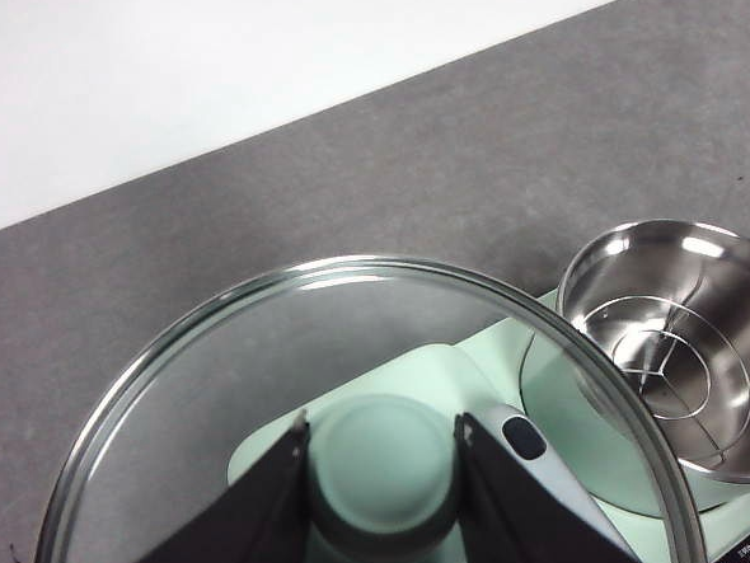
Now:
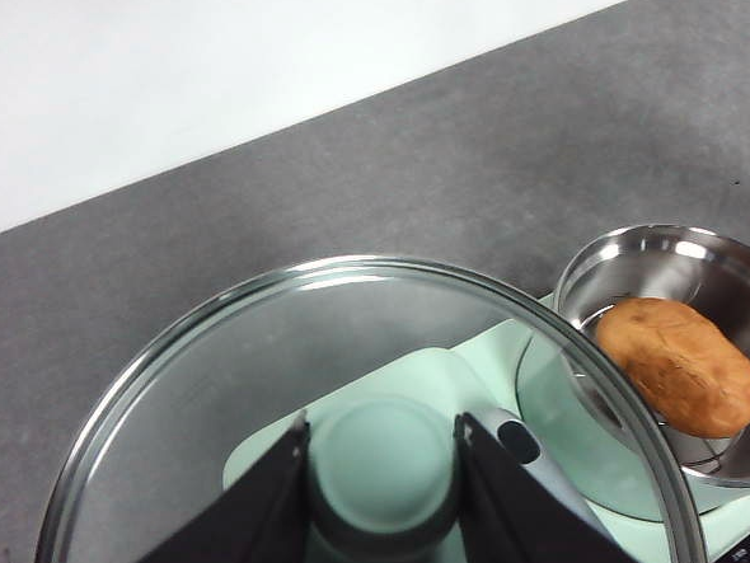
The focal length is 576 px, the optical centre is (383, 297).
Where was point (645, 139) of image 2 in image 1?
[647, 134]
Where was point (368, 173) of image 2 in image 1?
[370, 169]
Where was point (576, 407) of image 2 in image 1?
[582, 404]
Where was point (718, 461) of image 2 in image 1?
[723, 456]
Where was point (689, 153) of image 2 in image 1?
[692, 148]
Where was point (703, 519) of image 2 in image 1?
[706, 516]
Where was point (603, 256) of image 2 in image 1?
[607, 251]
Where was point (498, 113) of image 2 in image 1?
[501, 109]
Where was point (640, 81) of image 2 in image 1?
[642, 77]
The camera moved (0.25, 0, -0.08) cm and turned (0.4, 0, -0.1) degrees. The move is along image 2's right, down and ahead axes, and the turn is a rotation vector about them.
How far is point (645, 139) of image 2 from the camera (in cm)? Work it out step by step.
In image 1: (647, 134)
Lens distortion: small
Without the rotation = (647, 134) rotated by (-0.4, 0, 0.1) degrees = (647, 139)
Parallax in x = 647 − 645 = 2 px, too small to triangulate
Estimated depth ≈ 59.7 cm
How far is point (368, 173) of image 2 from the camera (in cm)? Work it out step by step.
In image 1: (370, 169)
Lens distortion: small
Without the rotation = (370, 169) rotated by (-0.4, 0, 0.1) degrees = (370, 173)
Parallax in x = 370 − 368 = 2 px, too small to triangulate
Estimated depth ≈ 56.2 cm
